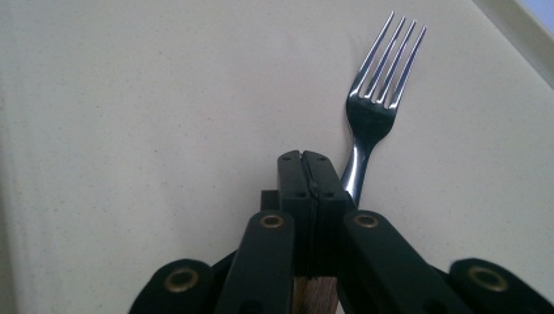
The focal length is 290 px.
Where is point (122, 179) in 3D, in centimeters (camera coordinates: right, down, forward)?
(-5.7, 0.8, 10.4)

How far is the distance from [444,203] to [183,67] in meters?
0.128

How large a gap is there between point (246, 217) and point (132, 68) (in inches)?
3.21

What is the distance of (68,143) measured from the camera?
4.19 inches

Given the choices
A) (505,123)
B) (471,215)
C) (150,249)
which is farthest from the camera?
(505,123)

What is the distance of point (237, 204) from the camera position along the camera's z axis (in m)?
0.107

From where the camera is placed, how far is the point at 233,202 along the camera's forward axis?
10.7 cm

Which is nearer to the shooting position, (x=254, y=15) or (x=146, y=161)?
(x=146, y=161)

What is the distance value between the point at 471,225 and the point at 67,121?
0.169 m

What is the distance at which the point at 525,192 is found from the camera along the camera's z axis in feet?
0.421

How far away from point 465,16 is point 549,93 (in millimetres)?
62

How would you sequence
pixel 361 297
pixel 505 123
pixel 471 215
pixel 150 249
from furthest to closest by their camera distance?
pixel 505 123, pixel 471 215, pixel 150 249, pixel 361 297

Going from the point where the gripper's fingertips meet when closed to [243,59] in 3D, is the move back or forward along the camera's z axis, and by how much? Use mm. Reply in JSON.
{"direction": "forward", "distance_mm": 21}

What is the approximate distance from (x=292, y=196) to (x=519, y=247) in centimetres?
11.0

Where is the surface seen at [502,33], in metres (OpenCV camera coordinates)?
(0.132, -0.072, 0.165)

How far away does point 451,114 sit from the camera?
0.456 ft

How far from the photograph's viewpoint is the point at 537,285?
0.369 ft

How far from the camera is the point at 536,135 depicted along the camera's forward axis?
142 mm

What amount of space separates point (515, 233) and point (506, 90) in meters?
0.077

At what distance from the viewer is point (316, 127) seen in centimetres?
12.5

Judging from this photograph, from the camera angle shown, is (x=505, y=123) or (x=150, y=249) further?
(x=505, y=123)

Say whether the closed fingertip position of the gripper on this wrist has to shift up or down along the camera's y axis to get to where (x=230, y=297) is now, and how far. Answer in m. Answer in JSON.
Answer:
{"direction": "down", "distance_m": 0.017}

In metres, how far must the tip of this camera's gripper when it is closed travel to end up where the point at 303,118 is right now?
0.027

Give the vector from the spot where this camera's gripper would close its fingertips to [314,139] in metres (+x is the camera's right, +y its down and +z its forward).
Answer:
(0.007, -0.014, 0.010)

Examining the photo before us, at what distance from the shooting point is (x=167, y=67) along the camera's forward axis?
12.6 centimetres

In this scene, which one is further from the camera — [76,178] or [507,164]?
[507,164]

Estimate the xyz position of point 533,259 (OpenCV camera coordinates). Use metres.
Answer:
(0.106, 0.042, 0.117)
